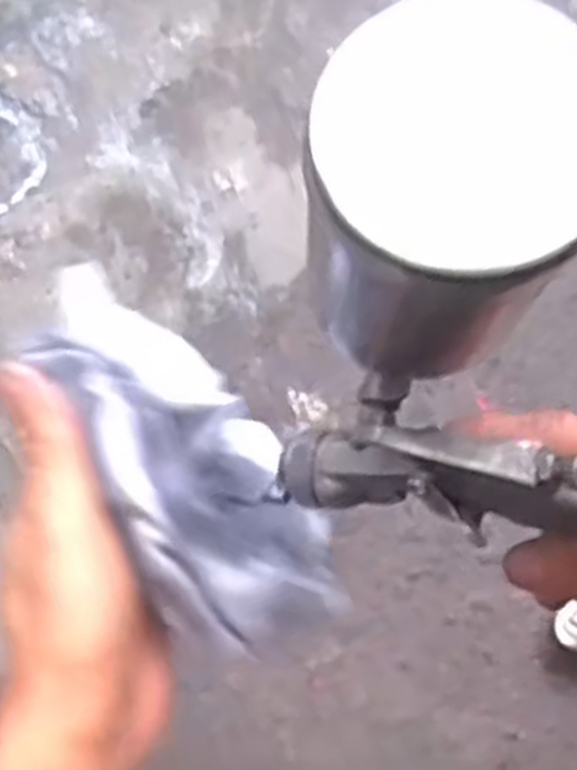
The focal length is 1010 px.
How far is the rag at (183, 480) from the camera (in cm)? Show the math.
Edge pixels: (73, 265), (275, 640)
True size ~ 16.4 cm
Apparent size = sqrt((275 - 73)**2 + (640 - 265)**2) = 426 px
Depth = focal length * true size / apparent size = 1010 * 16.4 / 426 = 38.9 cm
